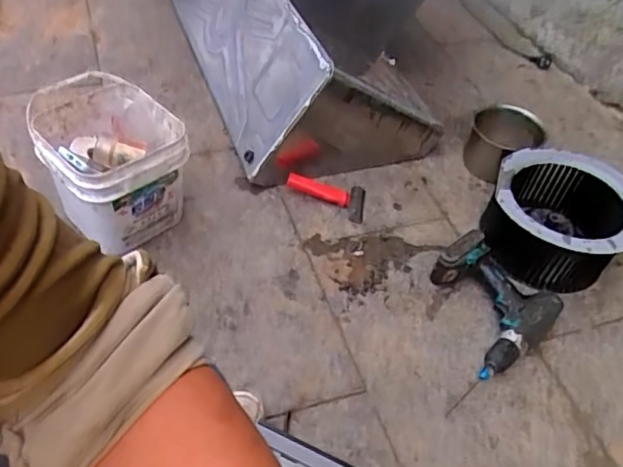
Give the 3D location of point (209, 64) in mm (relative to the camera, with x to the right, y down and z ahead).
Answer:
(-249, -411, 1388)

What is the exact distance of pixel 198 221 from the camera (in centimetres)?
111.3

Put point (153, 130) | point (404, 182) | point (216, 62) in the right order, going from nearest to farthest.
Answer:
point (153, 130) < point (404, 182) < point (216, 62)

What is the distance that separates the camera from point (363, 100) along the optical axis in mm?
1135

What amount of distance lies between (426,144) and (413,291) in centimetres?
37.7

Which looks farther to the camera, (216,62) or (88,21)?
(88,21)

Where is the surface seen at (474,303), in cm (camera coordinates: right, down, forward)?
(28.2, 12.0, 100.9)

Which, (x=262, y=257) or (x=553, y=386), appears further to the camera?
(x=262, y=257)

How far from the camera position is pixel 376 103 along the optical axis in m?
1.130

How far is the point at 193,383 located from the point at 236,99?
1.011 m

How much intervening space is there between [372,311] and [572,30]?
148.1 cm

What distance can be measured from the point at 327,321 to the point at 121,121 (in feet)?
1.632

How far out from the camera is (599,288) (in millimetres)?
1092

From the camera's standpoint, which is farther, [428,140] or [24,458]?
[428,140]

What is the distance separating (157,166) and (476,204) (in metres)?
0.657

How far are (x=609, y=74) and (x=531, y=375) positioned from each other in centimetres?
114.8

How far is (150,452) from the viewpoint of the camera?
0.253 meters

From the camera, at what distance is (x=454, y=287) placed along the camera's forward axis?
3.365 ft

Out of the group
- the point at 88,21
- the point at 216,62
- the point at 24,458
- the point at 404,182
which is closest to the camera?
the point at 24,458

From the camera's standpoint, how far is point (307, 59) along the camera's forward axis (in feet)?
3.482

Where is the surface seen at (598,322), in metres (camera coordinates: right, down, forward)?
(0.503, 0.157, 1.033)

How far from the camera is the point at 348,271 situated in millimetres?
1028

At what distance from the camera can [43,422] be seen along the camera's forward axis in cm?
25.9
